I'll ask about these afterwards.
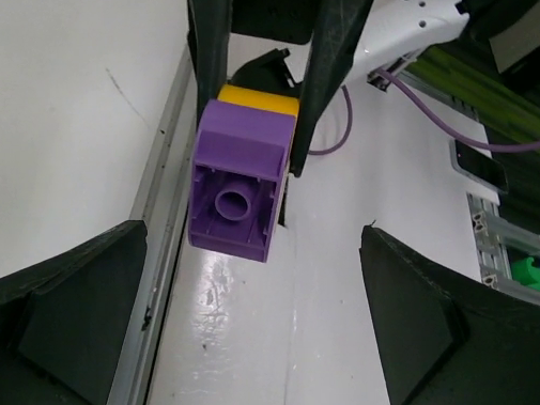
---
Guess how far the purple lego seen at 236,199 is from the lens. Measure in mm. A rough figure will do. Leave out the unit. 158
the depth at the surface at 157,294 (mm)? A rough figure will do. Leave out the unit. 451
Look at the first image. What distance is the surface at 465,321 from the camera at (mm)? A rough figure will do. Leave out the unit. 71
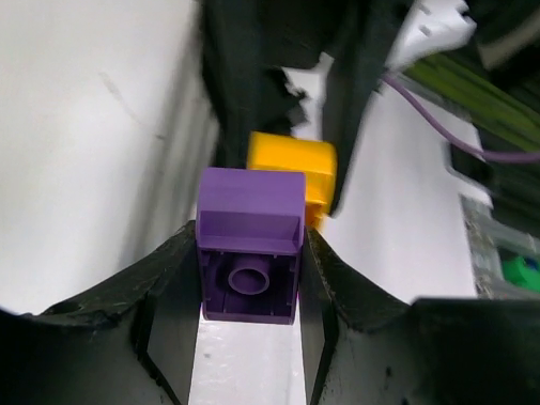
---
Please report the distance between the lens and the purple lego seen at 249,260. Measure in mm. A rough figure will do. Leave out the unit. 134
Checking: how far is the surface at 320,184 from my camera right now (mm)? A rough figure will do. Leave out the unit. 162
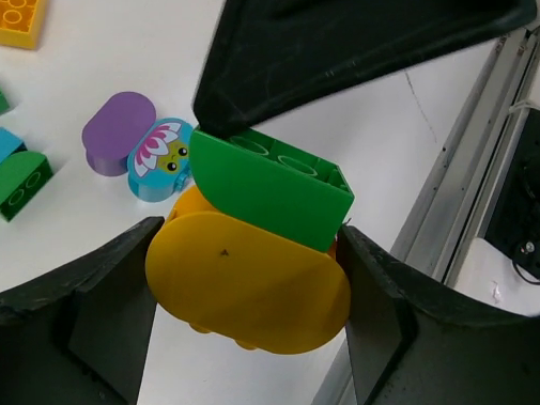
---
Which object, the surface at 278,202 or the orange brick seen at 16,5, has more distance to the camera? orange brick seen at 16,5
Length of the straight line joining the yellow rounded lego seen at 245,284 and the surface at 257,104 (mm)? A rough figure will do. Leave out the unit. 51
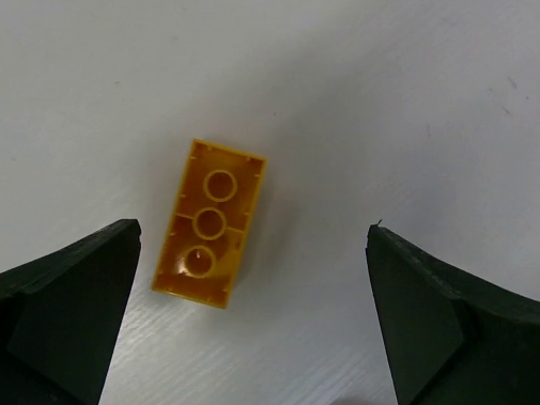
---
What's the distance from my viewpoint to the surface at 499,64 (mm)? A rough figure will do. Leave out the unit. 195
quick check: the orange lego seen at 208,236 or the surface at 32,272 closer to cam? surface at 32,272
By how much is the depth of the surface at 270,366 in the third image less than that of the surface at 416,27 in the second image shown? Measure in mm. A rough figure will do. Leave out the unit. 98
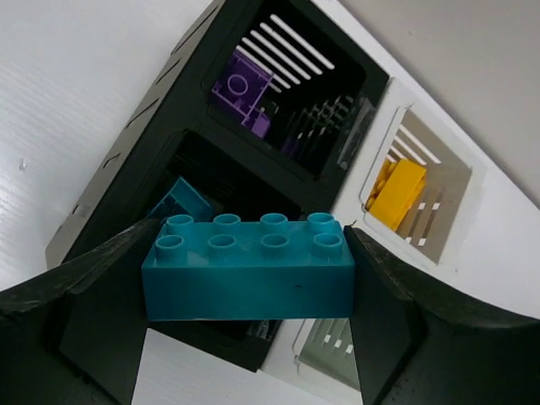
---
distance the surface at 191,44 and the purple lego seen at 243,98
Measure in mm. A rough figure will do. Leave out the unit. 50
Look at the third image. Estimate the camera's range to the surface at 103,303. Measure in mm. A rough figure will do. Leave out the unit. 95
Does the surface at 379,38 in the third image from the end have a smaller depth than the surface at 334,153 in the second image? Yes
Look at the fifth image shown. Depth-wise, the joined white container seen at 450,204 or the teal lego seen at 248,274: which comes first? teal lego
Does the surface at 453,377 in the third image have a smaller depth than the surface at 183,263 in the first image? Yes
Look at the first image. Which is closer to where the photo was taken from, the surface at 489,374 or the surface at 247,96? surface at 489,374
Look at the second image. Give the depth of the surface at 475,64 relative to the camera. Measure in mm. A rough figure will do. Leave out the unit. 3023
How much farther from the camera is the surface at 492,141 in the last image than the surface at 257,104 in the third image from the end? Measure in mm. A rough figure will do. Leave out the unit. 383
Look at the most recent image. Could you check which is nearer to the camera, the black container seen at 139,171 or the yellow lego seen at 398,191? black container
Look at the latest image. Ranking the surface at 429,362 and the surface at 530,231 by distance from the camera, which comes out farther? surface at 530,231
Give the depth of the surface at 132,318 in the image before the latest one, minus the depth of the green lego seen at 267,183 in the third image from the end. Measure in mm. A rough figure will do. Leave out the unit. 82
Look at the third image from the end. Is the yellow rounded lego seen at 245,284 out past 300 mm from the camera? No
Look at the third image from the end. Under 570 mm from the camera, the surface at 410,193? Yes
